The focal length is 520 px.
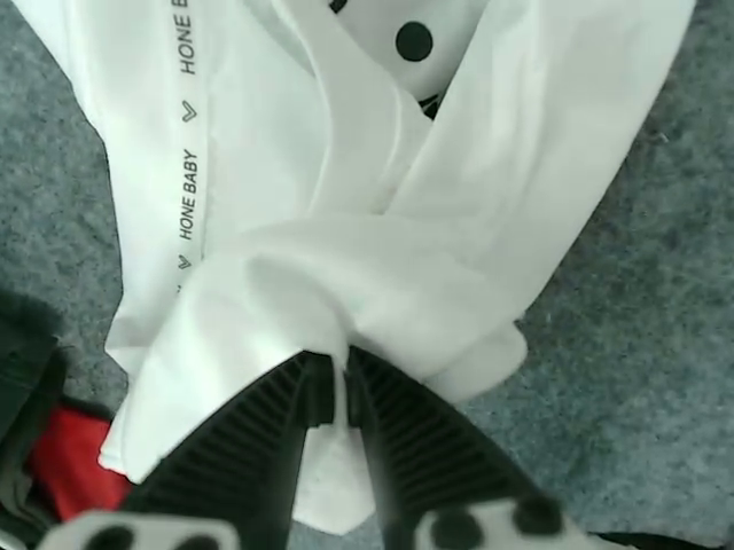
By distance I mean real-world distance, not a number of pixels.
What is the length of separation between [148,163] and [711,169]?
0.155m

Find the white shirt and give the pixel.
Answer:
(345, 246)

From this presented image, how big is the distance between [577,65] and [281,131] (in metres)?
0.075

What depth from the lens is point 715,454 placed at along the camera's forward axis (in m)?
0.201

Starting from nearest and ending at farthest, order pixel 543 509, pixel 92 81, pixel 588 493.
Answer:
pixel 543 509, pixel 92 81, pixel 588 493

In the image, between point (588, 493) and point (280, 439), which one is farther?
point (588, 493)

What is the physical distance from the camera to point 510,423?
192mm

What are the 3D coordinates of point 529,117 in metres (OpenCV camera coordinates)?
(0.043, -0.039, 0.131)

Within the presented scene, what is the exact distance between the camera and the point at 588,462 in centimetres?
19.7

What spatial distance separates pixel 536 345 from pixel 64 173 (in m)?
0.162

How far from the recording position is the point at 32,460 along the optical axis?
163 mm

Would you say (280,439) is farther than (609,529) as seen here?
No

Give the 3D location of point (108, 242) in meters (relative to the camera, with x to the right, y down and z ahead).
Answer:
(-0.081, -0.010, 0.171)

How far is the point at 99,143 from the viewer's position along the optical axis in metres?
0.161

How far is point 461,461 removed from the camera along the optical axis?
0.091 metres

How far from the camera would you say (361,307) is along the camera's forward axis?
135mm

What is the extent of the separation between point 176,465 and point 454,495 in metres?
0.047

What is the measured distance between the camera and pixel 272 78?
0.434ft
